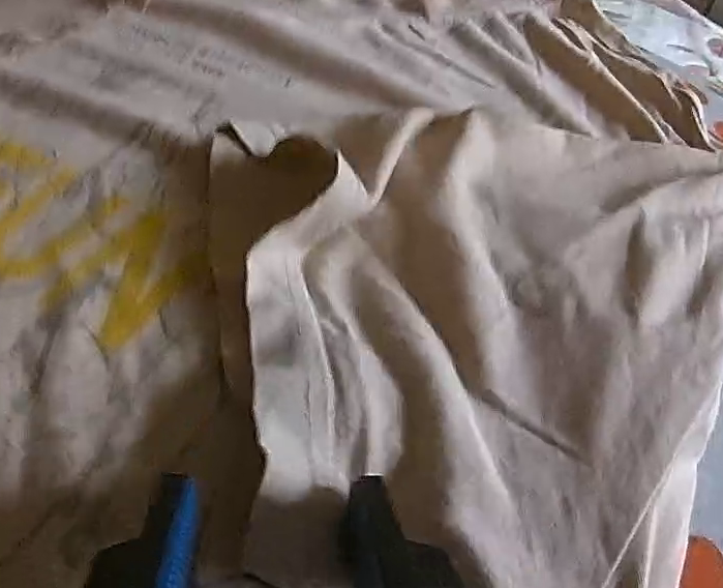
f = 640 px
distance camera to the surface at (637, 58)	0.306 m.
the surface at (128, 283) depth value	0.167 m.
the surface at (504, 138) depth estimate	0.221 m.
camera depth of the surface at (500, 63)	0.277 m.
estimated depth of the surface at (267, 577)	0.122 m.
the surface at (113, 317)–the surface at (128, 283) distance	0.012 m.
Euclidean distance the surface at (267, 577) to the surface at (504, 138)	0.166 m.
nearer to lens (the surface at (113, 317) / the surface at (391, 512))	The surface at (391, 512).
